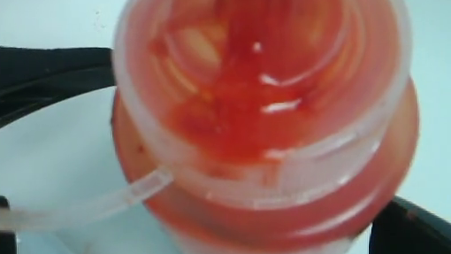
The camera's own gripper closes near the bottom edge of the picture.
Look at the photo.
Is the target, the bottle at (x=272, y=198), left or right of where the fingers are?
right

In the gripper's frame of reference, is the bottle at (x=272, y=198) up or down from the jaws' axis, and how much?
1.3 inches up

